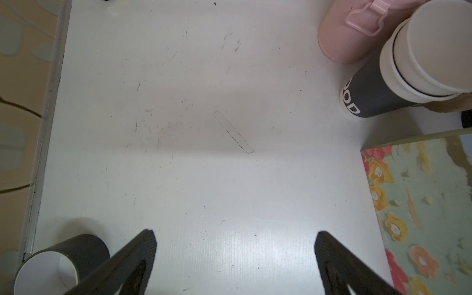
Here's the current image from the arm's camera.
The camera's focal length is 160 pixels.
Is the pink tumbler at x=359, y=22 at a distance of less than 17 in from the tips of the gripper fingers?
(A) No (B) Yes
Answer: (B) Yes
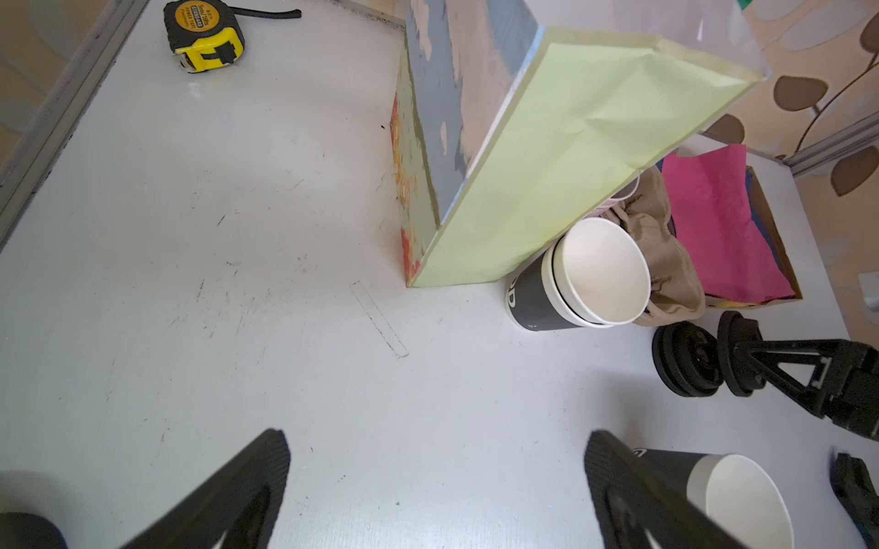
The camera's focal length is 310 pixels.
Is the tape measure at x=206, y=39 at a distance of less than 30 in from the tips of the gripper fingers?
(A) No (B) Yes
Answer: (B) Yes
